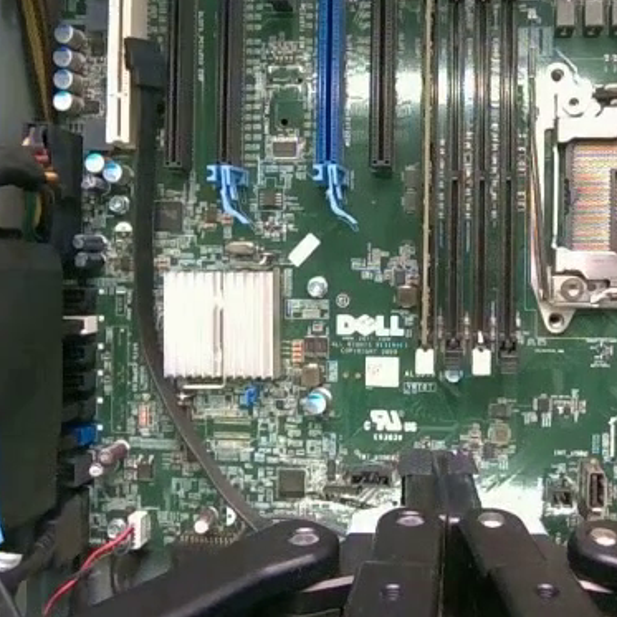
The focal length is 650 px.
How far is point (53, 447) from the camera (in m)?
0.236
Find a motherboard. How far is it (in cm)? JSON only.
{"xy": [488, 212], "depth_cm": 25.0}
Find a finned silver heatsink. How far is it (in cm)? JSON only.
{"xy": [219, 313], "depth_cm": 25.4}
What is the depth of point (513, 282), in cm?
24.9
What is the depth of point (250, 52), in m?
0.261
